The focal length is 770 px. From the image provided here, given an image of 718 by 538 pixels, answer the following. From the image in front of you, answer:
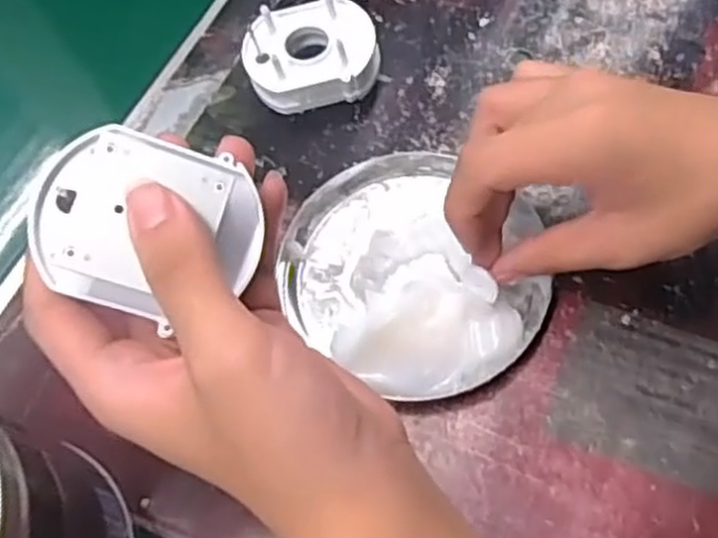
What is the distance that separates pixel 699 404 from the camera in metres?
0.328

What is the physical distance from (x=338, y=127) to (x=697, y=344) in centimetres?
21.6

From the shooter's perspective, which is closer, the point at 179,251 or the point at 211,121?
the point at 179,251

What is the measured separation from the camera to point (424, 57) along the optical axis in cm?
43.8

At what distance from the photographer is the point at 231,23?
47.1 cm

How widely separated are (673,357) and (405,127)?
0.184m

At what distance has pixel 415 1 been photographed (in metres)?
0.460

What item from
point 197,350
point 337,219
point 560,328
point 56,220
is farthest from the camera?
point 337,219

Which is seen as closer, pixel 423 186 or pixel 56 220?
pixel 56 220

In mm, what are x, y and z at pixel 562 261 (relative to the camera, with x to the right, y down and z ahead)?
(87, -3, 322)

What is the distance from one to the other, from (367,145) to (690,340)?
0.193m

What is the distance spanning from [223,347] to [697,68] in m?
0.316

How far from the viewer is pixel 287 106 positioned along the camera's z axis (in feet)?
1.364

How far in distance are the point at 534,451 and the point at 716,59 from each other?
24.4 centimetres

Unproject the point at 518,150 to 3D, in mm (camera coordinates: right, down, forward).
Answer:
(61, -45, 288)

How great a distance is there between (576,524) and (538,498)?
0.061 ft

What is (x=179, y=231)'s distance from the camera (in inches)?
9.27

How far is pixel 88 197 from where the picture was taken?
0.247m

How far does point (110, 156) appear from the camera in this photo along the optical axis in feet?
0.813

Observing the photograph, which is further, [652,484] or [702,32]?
[702,32]

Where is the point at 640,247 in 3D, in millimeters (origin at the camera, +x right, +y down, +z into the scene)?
(115, -9, 303)

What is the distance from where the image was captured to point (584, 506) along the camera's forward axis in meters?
0.318

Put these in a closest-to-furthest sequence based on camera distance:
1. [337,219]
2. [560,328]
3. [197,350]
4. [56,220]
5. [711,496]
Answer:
[197,350] < [56,220] < [711,496] < [560,328] < [337,219]
